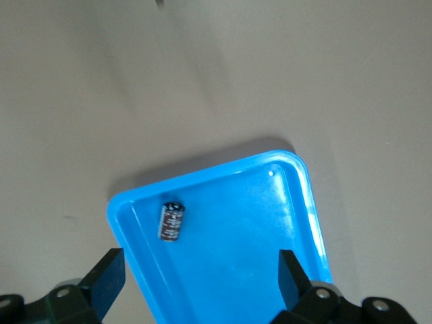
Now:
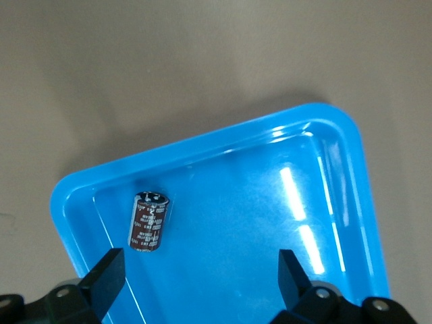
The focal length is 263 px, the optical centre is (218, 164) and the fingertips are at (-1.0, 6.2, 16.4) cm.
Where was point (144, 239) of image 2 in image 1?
[169, 234]
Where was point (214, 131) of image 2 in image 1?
[214, 168]
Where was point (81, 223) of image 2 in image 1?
[126, 224]
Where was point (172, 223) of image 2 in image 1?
[187, 222]
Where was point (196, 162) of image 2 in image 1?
[202, 183]
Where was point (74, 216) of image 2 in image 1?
[122, 220]
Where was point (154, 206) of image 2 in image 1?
[175, 213]
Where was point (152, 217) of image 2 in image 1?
[174, 219]
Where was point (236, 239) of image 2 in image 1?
[230, 232]
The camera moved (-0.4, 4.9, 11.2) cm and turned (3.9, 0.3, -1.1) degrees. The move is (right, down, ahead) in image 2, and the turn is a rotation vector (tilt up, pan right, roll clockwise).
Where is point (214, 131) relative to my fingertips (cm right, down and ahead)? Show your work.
In image 1: (214, 168)
Lens distortion: small
Corrected for the turn = (214, 168) rotated by (-3.9, -0.3, 1.1) degrees = (212, 186)
Shift in y = 186 - 131 = 55 px
Pixels from centre = 186 - 164 = 22 px
Depth = (focal length × move down - pixels from centre × move ahead) / shift = (263 × 4.9 - 22 × 11.2) / 55 = (1288.7 - 246.4) / 55 = 1042.3 / 55 = 19.0 cm
Right of the camera = (x - centre x) × depth / focal length = (214 - 218) × 19.0 / 263 = -0.3 cm
Down from the camera = (y - centre y) × depth / focal length = (131 - 164) × 19.0 / 263 = -2.4 cm
From the fingertips = (right, down, depth) - fingertips = (-0.3, -2.4, 19.0) - (-1.0, 6.2, 16.4) = (0.7, -8.6, 2.6) cm
Between the fingers? no
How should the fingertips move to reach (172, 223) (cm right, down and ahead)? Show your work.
In image 1: (187, 222)
Lens distortion: small
Corrected for the turn = (187, 222) rotated by (-3.9, -0.3, 1.1) degrees = (184, 240)
Shift in y = 240 - 223 = 17 px
Pixels from centre = 240 - 164 = 76 px
Depth = (focal length × move down - pixels from centre × move ahead) / shift = (263 × 4.9 - 76 × 11.2) / 17 = (1288.7 - 851.2) / 17 = 437.5 / 17 = 25.7 cm
Right of the camera = (x - centre x) × depth / focal length = (172 - 218) × 25.7 / 263 = -4.5 cm
Down from the camera = (y - centre y) × depth / focal length = (223 - 164) × 25.7 / 263 = 5.8 cm
From the fingertips = (right, down, depth) - fingertips = (-4.5, 5.8, 25.7) - (-1.0, 6.2, 16.4) = (-3.5, -0.4, 9.3) cm
Between the fingers? no
